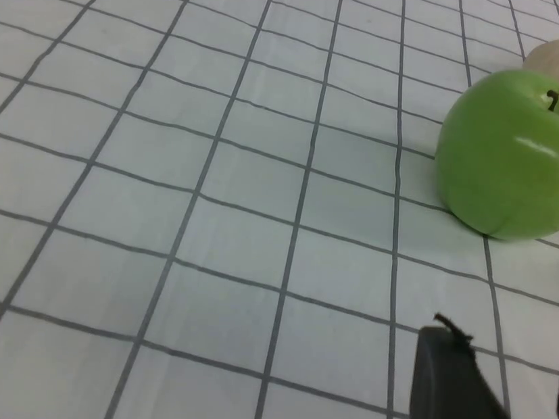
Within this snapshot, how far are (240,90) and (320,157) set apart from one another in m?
0.061

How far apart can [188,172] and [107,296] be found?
7.7 centimetres

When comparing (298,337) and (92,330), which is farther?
(298,337)

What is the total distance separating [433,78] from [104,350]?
284 millimetres

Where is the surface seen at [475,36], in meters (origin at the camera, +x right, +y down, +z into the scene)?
(0.147, -0.131, 0.464)

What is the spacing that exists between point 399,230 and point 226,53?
14.6 centimetres

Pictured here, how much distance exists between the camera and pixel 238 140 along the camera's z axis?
30.2 cm

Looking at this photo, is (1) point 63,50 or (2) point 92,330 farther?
(1) point 63,50

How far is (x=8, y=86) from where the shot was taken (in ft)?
0.931

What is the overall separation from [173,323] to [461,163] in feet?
0.505

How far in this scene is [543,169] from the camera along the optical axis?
26.9 cm

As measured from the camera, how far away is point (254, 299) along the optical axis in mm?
239

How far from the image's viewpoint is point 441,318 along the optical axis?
0.787ft

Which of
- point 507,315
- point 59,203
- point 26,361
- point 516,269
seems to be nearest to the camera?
point 26,361

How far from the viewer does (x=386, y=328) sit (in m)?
0.247

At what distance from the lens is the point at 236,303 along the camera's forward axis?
0.773 feet

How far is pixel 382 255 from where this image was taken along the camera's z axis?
0.276 meters

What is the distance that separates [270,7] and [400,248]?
0.668ft

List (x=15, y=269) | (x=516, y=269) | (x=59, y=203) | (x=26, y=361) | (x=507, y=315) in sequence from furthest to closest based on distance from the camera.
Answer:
(x=516, y=269) → (x=507, y=315) → (x=59, y=203) → (x=15, y=269) → (x=26, y=361)

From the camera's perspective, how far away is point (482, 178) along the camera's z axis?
282 mm

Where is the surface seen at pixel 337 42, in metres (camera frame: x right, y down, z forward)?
(0.038, -0.108, 0.398)

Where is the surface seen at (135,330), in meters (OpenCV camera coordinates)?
(-0.051, 0.043, 0.216)

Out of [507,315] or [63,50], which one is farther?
[63,50]
